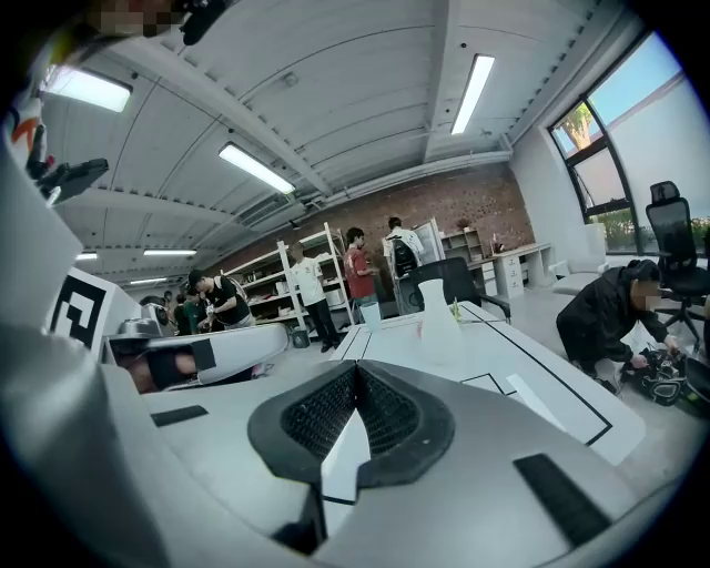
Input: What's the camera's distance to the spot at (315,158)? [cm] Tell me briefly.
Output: From the lens, the spot at (315,158) is about 213.9 cm away.
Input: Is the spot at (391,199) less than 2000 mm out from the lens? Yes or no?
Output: no
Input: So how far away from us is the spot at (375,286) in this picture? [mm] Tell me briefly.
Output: The range from the camera to the spot at (375,286) is 2716 mm.
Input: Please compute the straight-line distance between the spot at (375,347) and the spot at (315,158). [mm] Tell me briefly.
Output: The estimated distance from the spot at (315,158) to the spot at (375,347) is 2653 mm.
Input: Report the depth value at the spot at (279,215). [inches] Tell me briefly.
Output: From the viewpoint of this photo, the spot at (279,215) is 120.0 in away.
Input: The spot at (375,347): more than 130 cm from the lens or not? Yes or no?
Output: no
